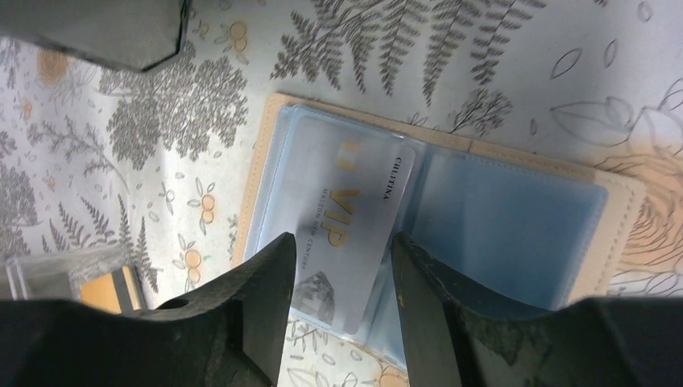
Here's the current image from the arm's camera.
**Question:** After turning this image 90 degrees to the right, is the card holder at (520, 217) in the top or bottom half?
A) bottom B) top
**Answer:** A

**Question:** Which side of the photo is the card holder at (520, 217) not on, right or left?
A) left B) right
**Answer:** A

